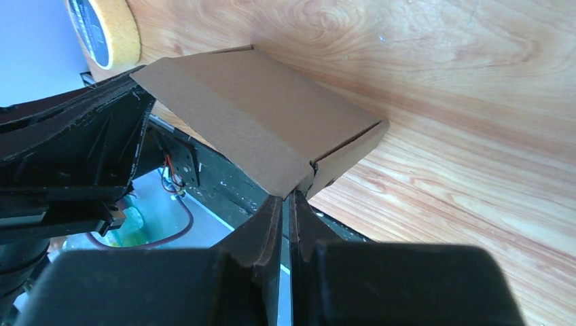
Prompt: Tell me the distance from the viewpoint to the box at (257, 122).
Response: I'd say 0.154 meters.

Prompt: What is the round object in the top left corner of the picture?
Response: A roll of tape

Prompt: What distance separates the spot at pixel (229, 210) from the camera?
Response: The depth is 0.402 meters.

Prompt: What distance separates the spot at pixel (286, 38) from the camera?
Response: 0.218 meters.

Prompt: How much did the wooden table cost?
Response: Can't tell from the photo

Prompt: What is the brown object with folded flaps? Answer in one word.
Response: Box

